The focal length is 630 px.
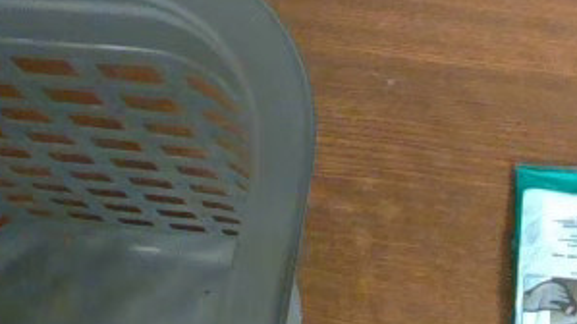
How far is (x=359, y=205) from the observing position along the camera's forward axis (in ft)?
1.511

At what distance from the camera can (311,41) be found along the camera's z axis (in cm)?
52.1

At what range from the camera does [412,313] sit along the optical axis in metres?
0.425

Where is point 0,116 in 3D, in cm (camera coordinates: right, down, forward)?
(-13.1, -2.1, 31.0)

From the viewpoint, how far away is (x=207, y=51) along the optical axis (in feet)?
0.661

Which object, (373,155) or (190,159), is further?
(373,155)

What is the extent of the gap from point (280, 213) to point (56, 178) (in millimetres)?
253

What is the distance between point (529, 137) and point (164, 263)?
278 mm

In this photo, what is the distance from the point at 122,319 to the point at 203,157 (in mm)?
173

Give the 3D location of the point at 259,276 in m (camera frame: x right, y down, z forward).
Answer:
(-0.006, 0.028, 0.157)

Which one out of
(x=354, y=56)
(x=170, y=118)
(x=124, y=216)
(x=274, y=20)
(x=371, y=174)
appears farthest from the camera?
(x=354, y=56)

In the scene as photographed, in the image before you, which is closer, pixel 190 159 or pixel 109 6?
pixel 109 6

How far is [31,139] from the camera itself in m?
0.330

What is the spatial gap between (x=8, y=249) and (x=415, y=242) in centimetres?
28.2

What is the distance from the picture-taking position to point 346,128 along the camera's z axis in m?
0.486

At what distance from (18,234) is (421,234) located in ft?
0.920

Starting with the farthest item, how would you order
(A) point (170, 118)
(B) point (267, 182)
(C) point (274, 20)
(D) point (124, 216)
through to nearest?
(D) point (124, 216), (A) point (170, 118), (C) point (274, 20), (B) point (267, 182)

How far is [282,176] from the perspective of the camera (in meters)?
0.166

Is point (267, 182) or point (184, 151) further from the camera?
point (184, 151)

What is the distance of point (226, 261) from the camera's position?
0.432 metres

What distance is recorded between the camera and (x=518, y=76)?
0.475 meters

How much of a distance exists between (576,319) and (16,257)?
1.245 ft

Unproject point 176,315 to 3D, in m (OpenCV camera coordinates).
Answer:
(-0.072, 0.101, 0.427)
